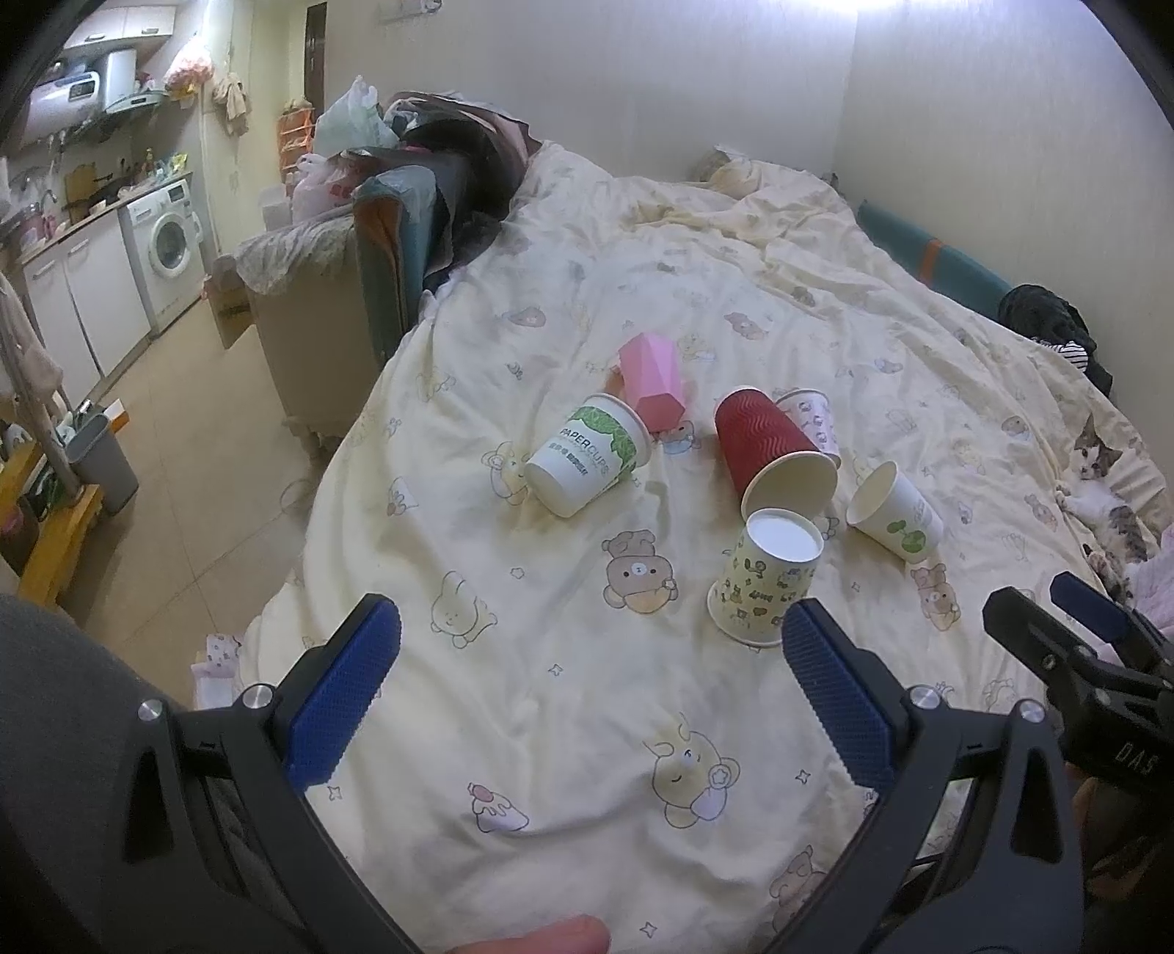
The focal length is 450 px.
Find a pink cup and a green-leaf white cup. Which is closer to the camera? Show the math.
Pink cup: at (651, 379), depth ≈ 41.8 cm
Green-leaf white cup: at (589, 463), depth ≈ 32.3 cm
Depths: 32.3 < 41.8
Closer: green-leaf white cup
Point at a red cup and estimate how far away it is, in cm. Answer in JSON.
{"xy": [775, 456], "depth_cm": 31.7}
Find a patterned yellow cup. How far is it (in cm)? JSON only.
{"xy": [767, 580], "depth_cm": 24.8}
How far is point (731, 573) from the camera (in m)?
0.272
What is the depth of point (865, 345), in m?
0.622
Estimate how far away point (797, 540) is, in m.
0.255
